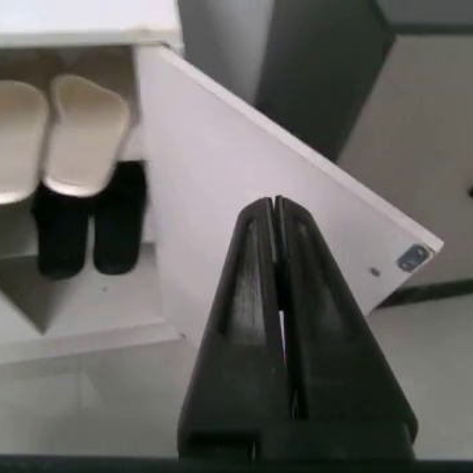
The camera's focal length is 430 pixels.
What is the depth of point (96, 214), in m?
0.773
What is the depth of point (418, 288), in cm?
112.0
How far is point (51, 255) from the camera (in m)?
0.730
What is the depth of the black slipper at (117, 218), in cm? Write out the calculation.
Real span ~ 8.4 cm
Edges: (95, 218), (142, 218)
Apparent span = 142 - 95 = 47 px
Depth = focal length * real span / apparent span = 430 * 8.4 / 47 = 76.9 cm
